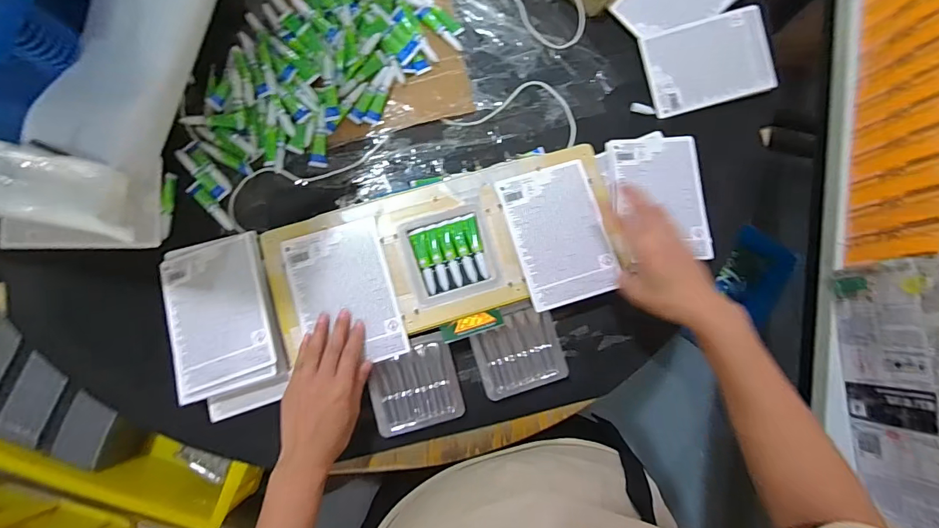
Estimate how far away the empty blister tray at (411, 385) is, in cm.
53.0
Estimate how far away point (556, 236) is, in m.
0.537
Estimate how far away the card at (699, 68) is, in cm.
60.9
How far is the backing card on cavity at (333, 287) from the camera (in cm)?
52.0
